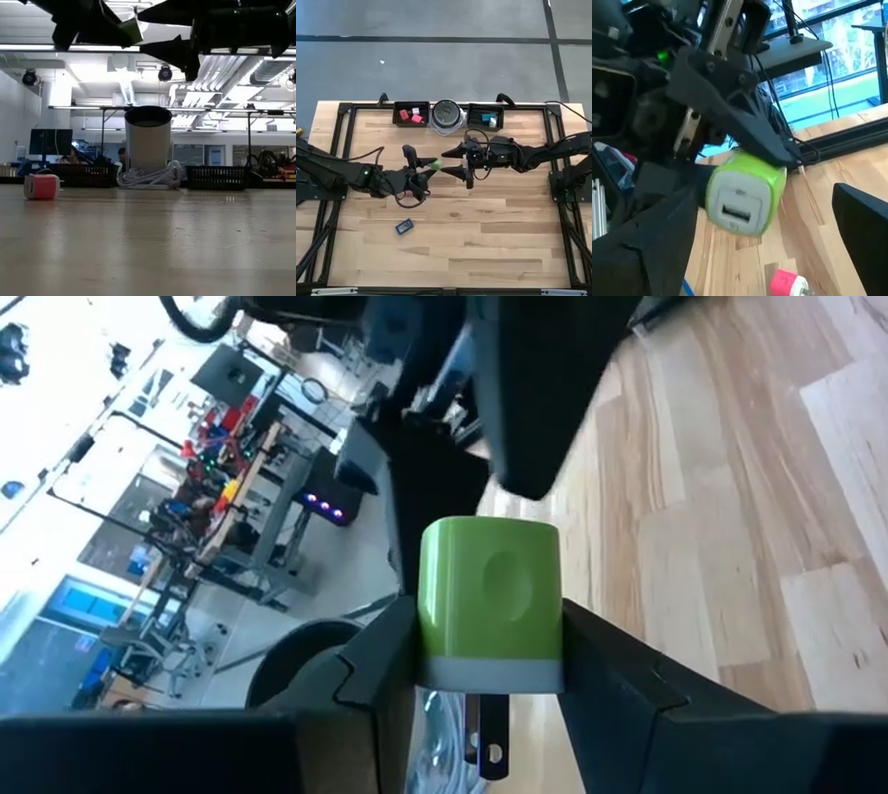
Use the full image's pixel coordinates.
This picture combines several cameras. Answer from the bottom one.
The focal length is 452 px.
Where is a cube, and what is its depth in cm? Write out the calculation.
Location: (491, 602)
Endpoints: (489, 516), (489, 693)
Size in the image = 693 - 516 = 177 px
True size ≈ 3.6 cm
Depth = focal length · true size / size in the image = 452 · 3.6 / 177 = 9.2 cm
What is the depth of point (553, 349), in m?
0.106
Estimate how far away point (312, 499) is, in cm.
349.9
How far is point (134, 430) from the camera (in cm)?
391.5
